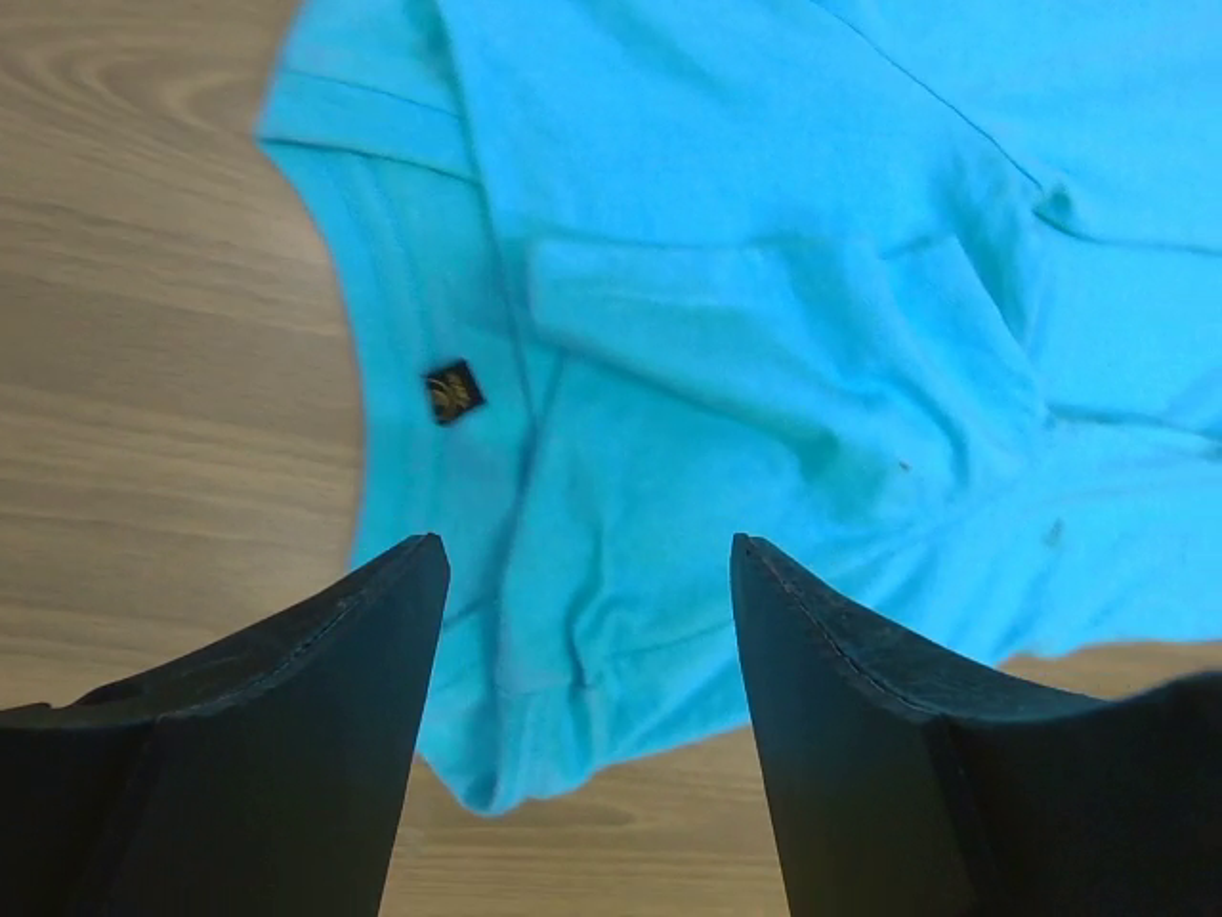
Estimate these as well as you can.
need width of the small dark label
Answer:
1.4 cm
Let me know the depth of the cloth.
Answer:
23.3 cm
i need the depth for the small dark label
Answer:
22.5 cm
